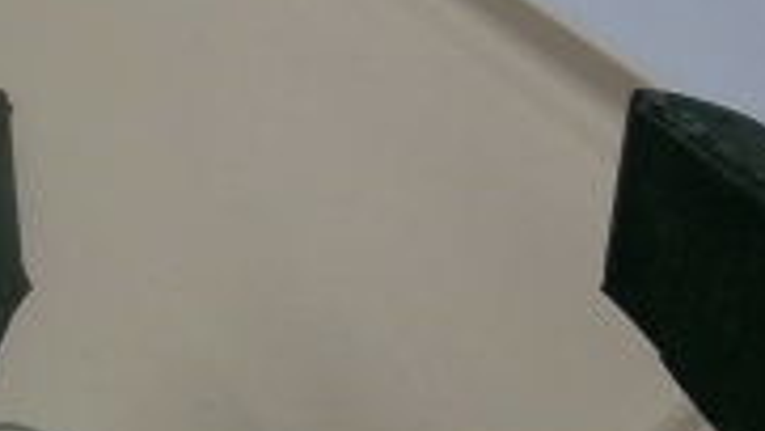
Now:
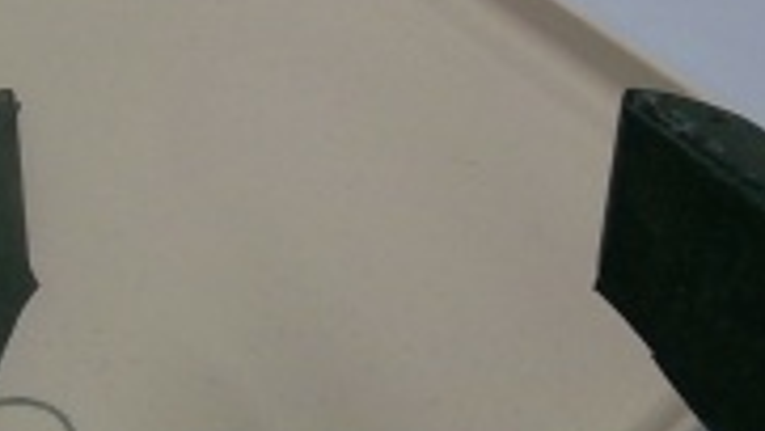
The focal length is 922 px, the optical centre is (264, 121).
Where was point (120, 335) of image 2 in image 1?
[110, 359]
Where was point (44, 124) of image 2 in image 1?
[36, 136]
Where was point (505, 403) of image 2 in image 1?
[500, 428]
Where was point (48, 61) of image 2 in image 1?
[39, 78]
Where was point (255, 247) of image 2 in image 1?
[248, 268]
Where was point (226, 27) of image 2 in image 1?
[219, 43]
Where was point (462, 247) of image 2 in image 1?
[457, 267]
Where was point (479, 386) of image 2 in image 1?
[475, 411]
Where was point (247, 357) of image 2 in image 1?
[239, 381]
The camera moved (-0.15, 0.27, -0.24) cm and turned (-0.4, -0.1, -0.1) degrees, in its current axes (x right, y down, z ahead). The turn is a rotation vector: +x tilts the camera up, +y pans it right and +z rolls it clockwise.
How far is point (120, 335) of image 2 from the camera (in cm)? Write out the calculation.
Match in image 1: (110, 359)
Lens distortion: small
With the camera's turn undone = (110, 359) rotated by (0.4, 0.1, 0.1) degrees = (112, 352)
Disparity in y = 352 - 335 = 17 px
Pixels from centre = 352 - 121 = 231 px
Depth = (focal length × move down - pixels from centre × move ahead) / disparity = (922 × 0.27 - 231 × (-0.24)) / 17 = (248.94 - (-55.44)) / 17 = 304.38 / 17 = 17.9 cm
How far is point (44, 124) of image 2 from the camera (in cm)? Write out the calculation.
Match in image 1: (36, 136)
Lens distortion: small
With the camera's turn undone = (36, 136) rotated by (0.4, 0.1, 0.1) degrees = (38, 129)
Disparity in x = 38 - 44 = -6 px, too small to triangulate
Estimated depth ≈ 23.2 cm
